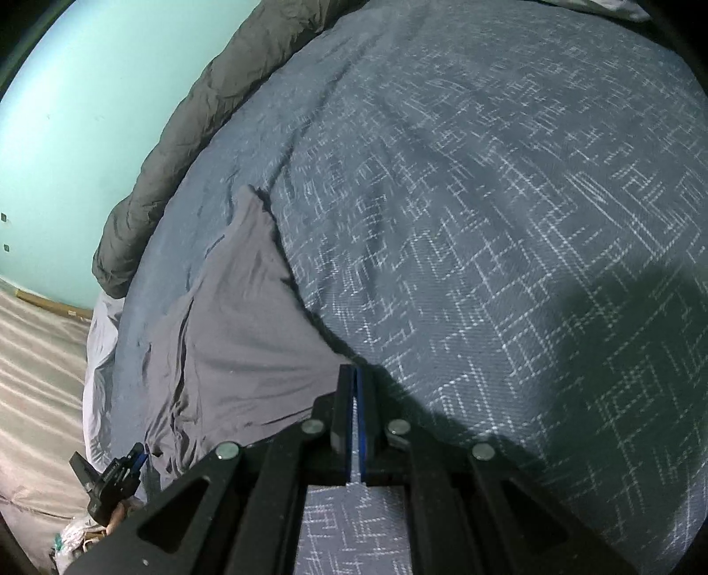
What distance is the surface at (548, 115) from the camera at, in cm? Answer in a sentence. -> The camera sees the surface at (548, 115) at a depth of 8.9 centimeters.
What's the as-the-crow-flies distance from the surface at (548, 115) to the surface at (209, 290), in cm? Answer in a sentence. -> The actual distance between the surface at (548, 115) and the surface at (209, 290) is close to 32.5 centimeters.
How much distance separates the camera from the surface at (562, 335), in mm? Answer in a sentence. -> Along the camera's viewing axis, the surface at (562, 335) is 71 millimeters out.
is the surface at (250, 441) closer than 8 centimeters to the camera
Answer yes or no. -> no
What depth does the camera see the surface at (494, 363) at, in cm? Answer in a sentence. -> The surface at (494, 363) appears at a camera distance of 8.8 centimeters.
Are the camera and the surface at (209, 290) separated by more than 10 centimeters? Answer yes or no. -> yes
